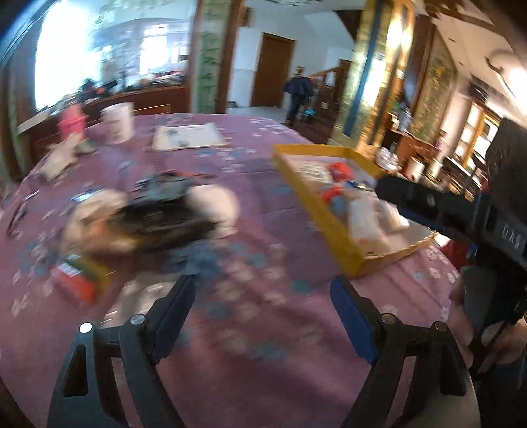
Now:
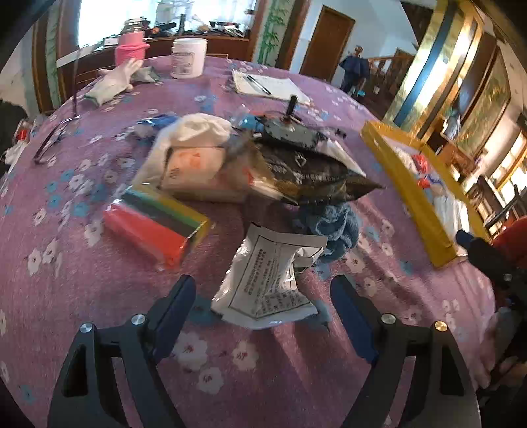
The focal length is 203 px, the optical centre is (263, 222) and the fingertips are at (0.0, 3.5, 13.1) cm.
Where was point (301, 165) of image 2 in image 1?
[160, 218]
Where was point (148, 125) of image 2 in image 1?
[76, 202]
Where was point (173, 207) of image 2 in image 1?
[88, 265]
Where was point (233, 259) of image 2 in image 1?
[121, 298]
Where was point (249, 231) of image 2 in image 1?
[136, 276]
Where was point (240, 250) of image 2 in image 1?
[126, 291]
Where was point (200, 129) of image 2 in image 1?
[95, 207]
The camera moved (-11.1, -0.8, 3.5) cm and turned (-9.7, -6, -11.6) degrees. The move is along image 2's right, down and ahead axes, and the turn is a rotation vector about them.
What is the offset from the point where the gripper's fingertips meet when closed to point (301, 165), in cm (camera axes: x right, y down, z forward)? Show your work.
Same point in image 1: (160, 218)
Lens distortion: too large to triangulate
Depth by eye ≈ 14.1 cm
Right of the camera ≈ 2.8 cm
Down from the camera ≈ -4.1 cm
Offset = (right, down, depth) - fingertips = (2.8, -4.1, 14.1) - (0.0, 3.5, 13.1) = (2.8, -7.6, 1.0) cm
Would closing now pinch that exact spot? no
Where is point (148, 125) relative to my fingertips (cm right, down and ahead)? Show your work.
Same point in image 1: (76, 202)
Lens distortion: too large to triangulate
Depth by eye ≈ 19.2 cm
Right of the camera ≈ -13.5 cm
Down from the camera ≈ -11.5 cm
Offset = (right, down, depth) - fingertips = (-13.5, -11.5, 19.2) - (0.0, 3.5, 13.1) = (-13.5, -15.0, 6.1) cm
Would closing now pinch that exact spot? no
